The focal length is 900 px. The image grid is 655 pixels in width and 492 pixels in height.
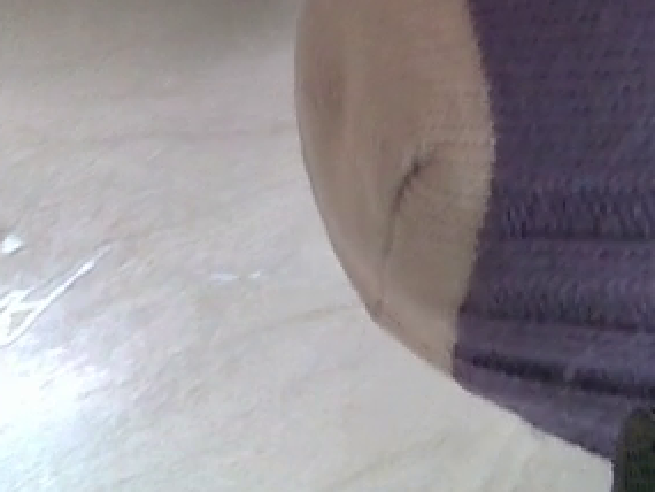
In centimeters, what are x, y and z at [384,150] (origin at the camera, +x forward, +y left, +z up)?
(10.2, -0.6, 1.1)

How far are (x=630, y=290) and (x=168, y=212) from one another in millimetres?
101

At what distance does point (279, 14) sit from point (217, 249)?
0.051 meters

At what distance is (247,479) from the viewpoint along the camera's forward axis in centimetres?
20.7

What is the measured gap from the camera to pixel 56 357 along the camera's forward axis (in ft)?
0.547

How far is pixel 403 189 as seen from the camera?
102 mm

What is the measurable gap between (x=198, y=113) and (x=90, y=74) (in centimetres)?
2.6

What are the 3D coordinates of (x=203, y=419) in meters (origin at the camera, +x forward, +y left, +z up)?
(0.195, 0.027, -0.037)

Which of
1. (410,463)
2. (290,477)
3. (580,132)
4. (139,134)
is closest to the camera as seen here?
(580,132)

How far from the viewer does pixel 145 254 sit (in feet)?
0.577

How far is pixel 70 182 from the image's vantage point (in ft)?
0.528

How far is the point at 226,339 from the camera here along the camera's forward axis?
0.639ft

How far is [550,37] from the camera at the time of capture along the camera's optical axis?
92 millimetres

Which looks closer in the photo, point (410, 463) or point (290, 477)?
point (290, 477)

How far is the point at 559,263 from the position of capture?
100 mm

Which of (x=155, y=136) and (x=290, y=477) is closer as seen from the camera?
(x=155, y=136)

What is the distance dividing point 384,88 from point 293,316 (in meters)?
0.112

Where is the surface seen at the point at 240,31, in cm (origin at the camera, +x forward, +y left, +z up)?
(18.0, 1.8, 4.4)

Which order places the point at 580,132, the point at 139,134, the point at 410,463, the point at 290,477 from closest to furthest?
the point at 580,132 → the point at 139,134 → the point at 290,477 → the point at 410,463

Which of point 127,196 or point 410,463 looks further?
point 410,463

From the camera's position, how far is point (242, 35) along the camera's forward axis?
181 mm

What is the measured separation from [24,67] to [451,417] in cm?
15.7

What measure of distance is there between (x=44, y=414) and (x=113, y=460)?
0.79 inches
